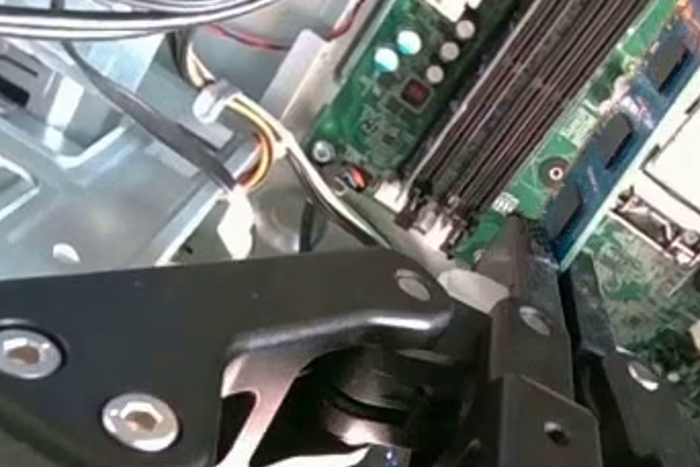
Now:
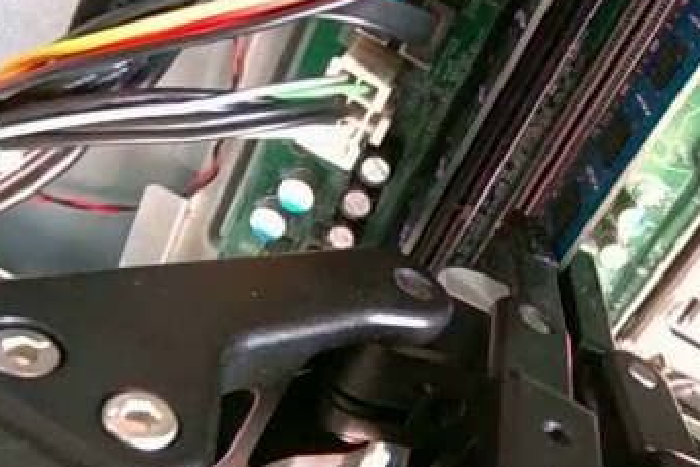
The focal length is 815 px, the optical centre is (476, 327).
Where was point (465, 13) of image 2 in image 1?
out of view
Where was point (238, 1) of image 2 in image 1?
out of view
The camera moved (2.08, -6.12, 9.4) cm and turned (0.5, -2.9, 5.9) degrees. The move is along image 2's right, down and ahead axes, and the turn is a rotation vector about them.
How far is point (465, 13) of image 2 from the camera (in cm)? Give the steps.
Match in image 1: out of view, so can't triangulate
Depth ~ 15.8 cm
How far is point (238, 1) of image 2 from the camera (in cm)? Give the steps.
Match in image 1: out of view, so can't triangulate
Depth ~ 11.5 cm
